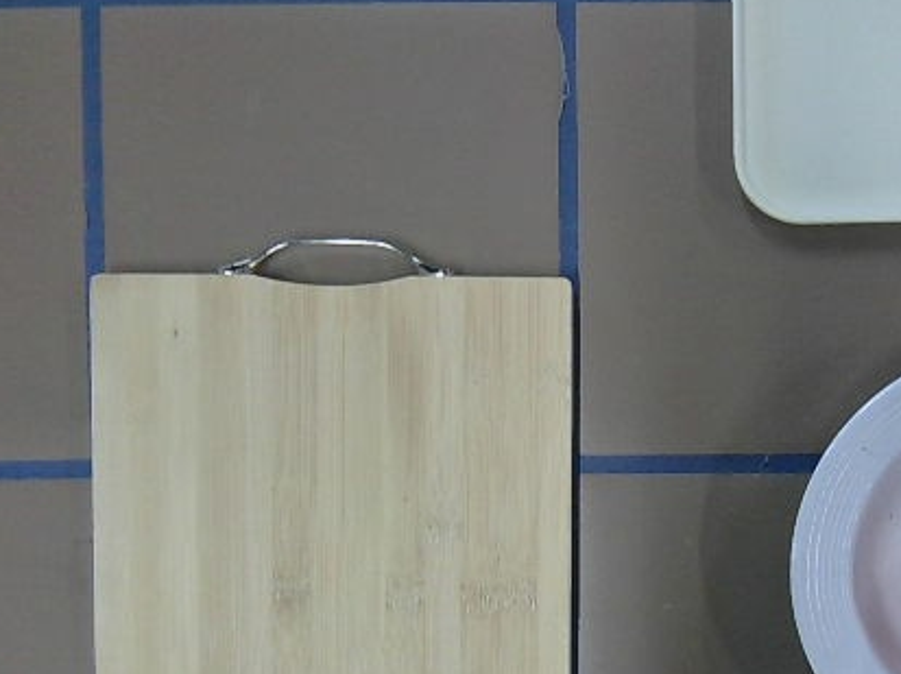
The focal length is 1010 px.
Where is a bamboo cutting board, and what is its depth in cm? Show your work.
Location: (334, 467)
Edge pixels: (97, 598), (570, 598)
Apparent size = 570 - 97 = 473 px
Actual size ≈ 24.2 cm
Distance = focal length · actual size / apparent size = 1010 · 24.2 / 473 = 51.7 cm
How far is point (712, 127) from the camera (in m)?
0.51
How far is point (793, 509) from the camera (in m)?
0.52
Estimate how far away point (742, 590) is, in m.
0.53
